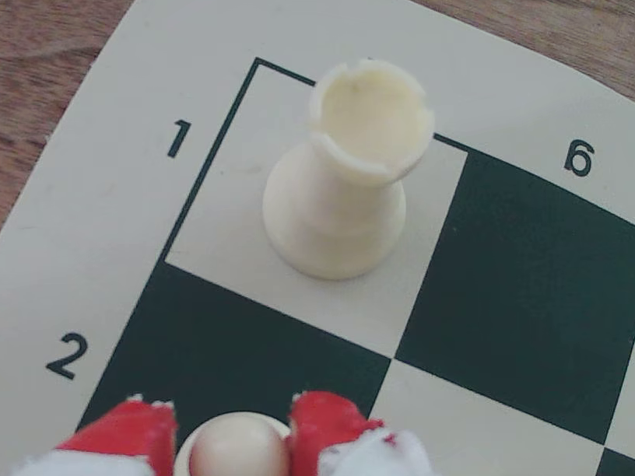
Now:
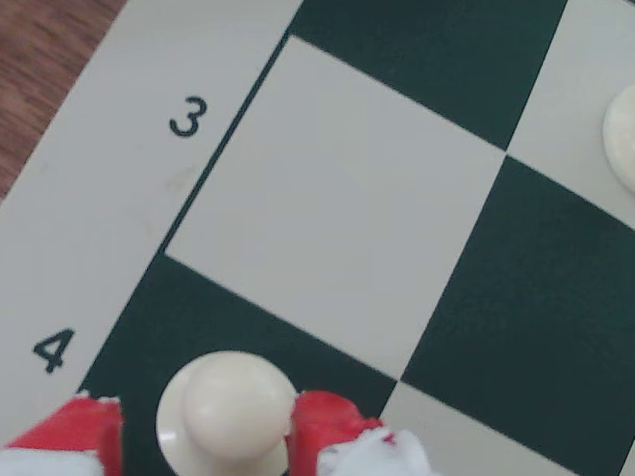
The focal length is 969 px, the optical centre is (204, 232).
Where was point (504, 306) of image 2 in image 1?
out of view
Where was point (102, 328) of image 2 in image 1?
out of view
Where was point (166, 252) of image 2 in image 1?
out of view
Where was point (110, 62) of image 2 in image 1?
out of view
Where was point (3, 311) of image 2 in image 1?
out of view
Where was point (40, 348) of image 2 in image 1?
out of view
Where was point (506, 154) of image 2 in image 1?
out of view
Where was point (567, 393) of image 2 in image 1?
out of view
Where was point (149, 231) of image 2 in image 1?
out of view
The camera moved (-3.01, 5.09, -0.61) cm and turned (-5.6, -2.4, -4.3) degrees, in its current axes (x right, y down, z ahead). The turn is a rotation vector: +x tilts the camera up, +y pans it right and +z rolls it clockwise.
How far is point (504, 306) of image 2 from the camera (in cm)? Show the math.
Same point in image 1: out of view, so can't triangulate
Estimated depth ~ 13.0 cm
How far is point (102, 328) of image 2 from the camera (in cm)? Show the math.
Same point in image 1: out of view, so can't triangulate
Estimated depth ~ 12.9 cm
